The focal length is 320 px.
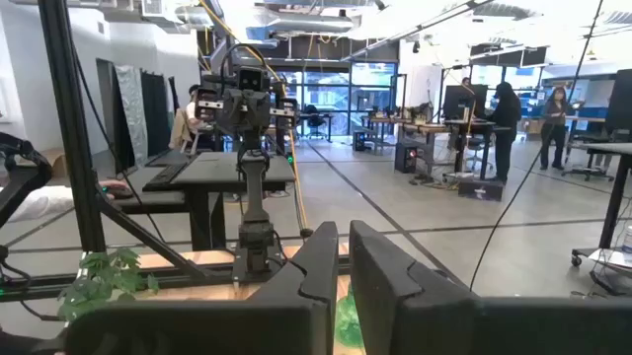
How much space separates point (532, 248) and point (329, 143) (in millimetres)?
4194

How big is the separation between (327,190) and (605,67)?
457.9cm

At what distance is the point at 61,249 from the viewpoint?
8.707ft

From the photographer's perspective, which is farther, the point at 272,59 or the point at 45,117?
the point at 272,59

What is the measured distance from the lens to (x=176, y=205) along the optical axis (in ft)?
3.94

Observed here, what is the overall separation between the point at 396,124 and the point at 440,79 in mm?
1141

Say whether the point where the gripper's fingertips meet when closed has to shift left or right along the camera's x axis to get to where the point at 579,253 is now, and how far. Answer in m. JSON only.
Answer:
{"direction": "right", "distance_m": 2.062}

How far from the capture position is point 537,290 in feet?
7.17

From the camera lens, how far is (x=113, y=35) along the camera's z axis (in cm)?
519.2

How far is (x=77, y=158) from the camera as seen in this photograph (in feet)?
2.15

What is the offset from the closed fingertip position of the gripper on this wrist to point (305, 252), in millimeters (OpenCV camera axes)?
(-12, 0, -30)

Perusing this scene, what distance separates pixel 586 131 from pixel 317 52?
4557 millimetres

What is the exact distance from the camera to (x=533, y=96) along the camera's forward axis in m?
5.28

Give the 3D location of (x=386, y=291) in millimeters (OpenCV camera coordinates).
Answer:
(16, 25, 71)

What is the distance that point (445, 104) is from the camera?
450.3 centimetres

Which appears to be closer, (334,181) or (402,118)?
(334,181)

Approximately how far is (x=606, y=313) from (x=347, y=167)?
18.535 ft

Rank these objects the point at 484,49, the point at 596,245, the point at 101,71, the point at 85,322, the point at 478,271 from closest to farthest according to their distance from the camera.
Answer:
1. the point at 85,322
2. the point at 478,271
3. the point at 596,245
4. the point at 101,71
5. the point at 484,49

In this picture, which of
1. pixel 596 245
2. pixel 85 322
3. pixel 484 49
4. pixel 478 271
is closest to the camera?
pixel 85 322

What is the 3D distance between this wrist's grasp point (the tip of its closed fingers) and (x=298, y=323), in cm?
7.4

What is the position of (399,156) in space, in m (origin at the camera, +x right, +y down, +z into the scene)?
(1.460, -0.397, 5.416)

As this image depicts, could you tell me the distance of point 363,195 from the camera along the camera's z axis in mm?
4191

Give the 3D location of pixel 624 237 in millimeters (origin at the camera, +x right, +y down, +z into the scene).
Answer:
(2494, 459, 2543)

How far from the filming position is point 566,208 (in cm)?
368.9

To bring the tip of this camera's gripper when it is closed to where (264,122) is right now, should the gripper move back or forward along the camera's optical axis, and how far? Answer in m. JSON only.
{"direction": "forward", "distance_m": 0.467}

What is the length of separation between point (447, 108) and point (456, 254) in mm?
2549

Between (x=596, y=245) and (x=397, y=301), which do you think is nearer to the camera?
(x=397, y=301)
